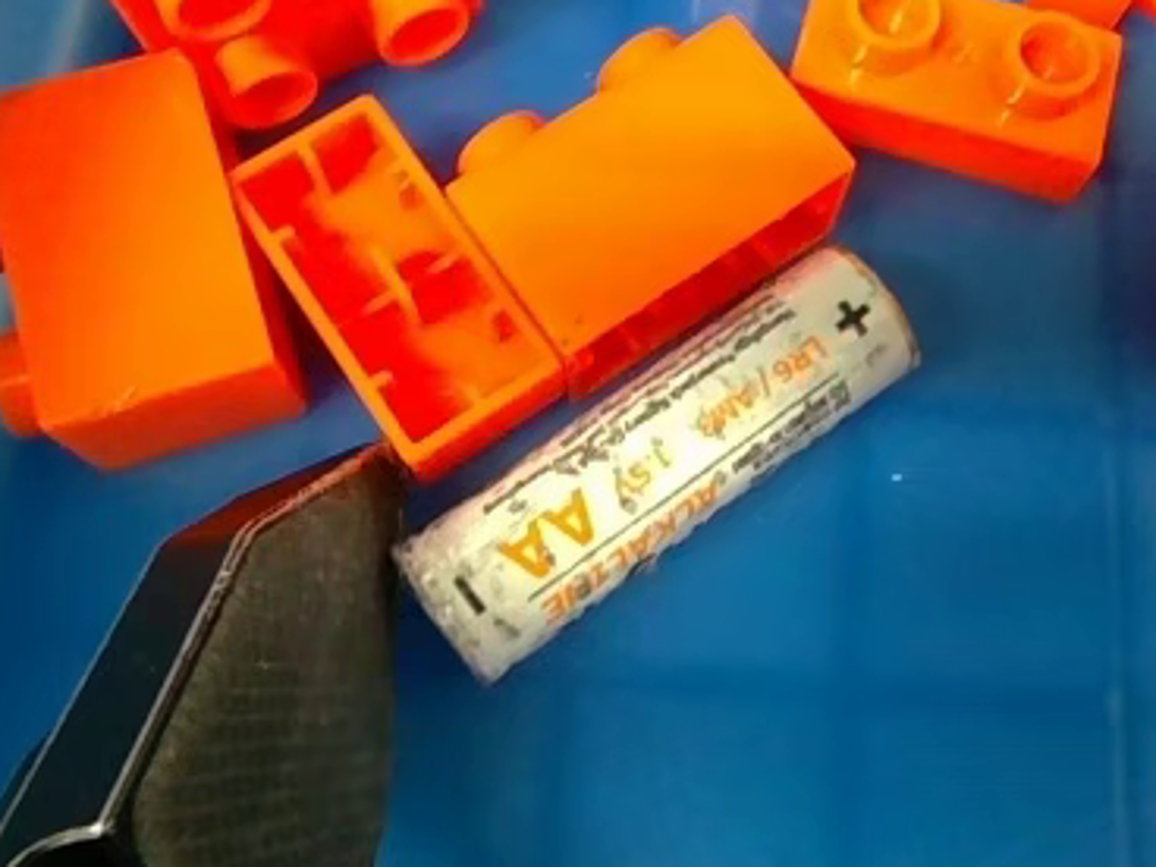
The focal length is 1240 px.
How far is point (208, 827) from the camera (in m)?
0.066
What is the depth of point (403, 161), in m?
0.108
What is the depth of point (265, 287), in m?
0.107
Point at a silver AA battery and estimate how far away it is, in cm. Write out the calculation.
Location: (654, 457)
Edge pixels: (433, 623), (888, 292)
Apparent span = sqrt((888 - 433)**2 + (623 - 292)**2) = 563 px
Real span ~ 5.0 cm
Depth = focal length * real span / apparent span = 1240 * 5.0 / 563 = 11.0 cm
